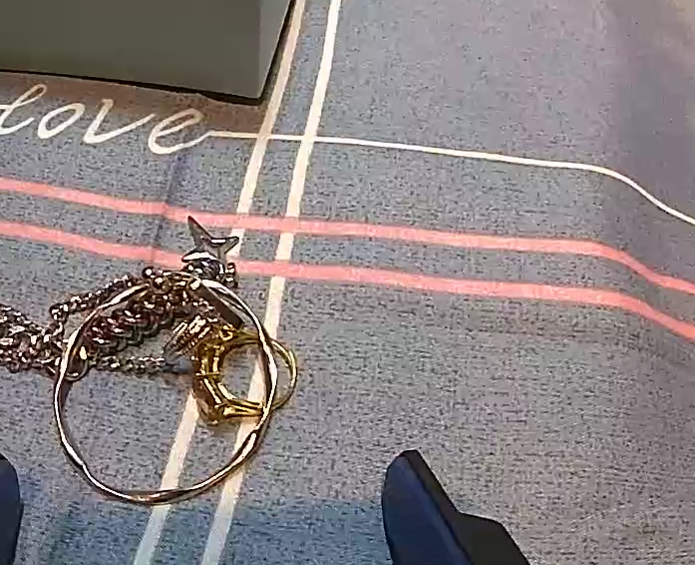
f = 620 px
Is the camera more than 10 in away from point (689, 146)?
No.

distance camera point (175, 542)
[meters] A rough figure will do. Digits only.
0.11

